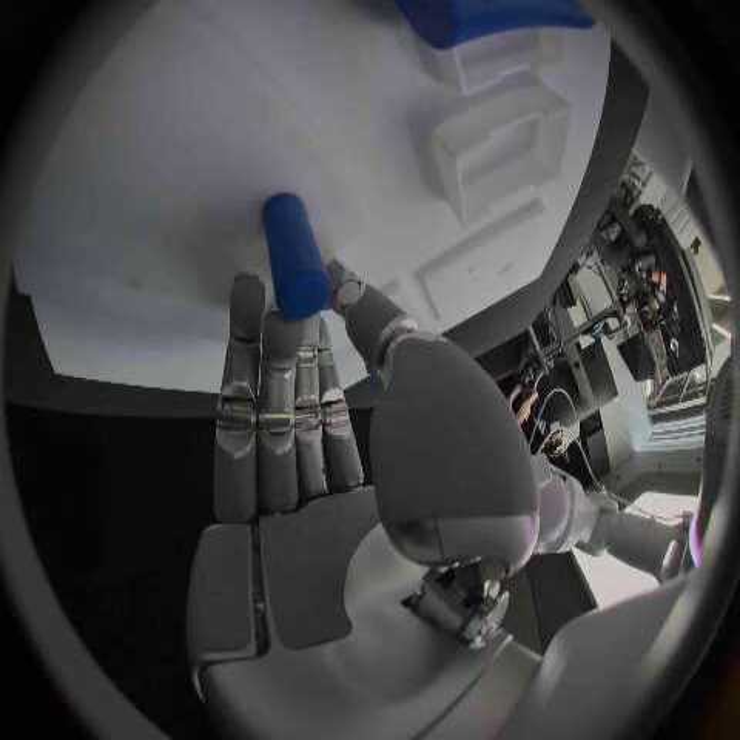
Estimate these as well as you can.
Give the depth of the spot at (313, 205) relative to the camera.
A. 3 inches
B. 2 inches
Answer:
A
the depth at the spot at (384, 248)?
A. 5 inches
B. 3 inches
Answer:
A
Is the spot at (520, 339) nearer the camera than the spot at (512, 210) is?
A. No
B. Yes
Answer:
A
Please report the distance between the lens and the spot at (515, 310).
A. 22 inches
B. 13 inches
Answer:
B
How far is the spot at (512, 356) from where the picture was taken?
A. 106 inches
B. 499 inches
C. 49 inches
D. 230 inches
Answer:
C
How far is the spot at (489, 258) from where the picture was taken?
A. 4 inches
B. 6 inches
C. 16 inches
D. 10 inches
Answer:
B
